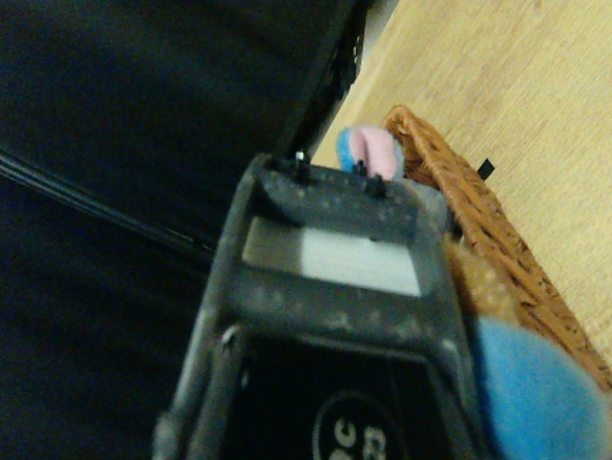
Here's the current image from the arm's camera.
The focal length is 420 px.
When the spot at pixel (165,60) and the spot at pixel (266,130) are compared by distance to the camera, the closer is the spot at pixel (165,60).
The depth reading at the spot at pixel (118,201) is 654mm.
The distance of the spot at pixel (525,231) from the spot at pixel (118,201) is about 608mm.
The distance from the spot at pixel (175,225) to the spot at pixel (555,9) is 614mm.
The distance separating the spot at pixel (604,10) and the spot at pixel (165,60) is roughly 528mm.
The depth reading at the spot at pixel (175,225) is 700mm.
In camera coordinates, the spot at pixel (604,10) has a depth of 228mm.
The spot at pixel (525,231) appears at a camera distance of 234mm.
